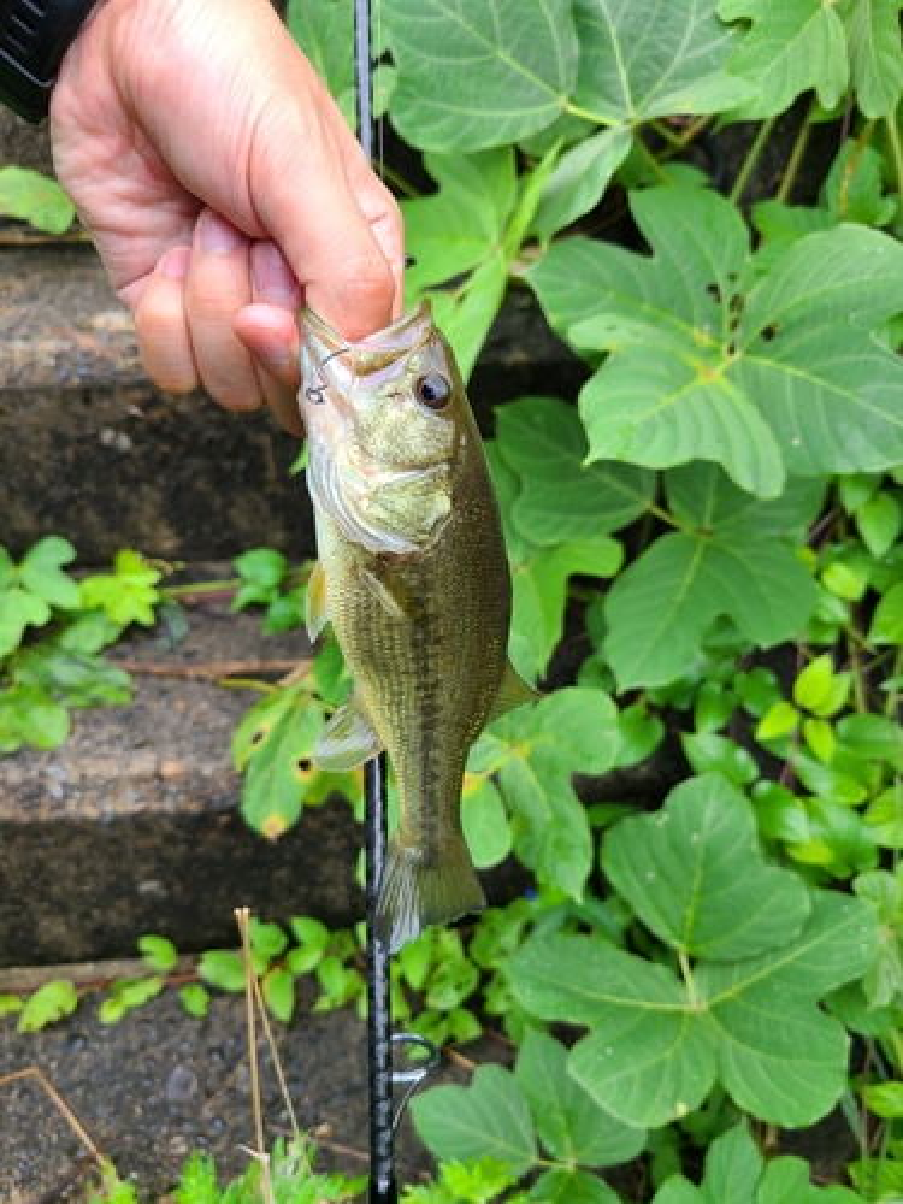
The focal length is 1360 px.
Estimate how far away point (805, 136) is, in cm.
61.8
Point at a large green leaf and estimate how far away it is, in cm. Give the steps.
Pixel: (704, 1022)
Edge pixels: (535, 1012), (829, 1017)
Size in pixels = √((829 - 535)² + (1017 - 1012)²) = 294 px
Physical size ≈ 12.0 cm
Depth = focal length · physical size / size in pixels = 1360 · 12.0 / 294 = 55.5 cm
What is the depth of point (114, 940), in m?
0.676
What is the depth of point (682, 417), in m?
0.486
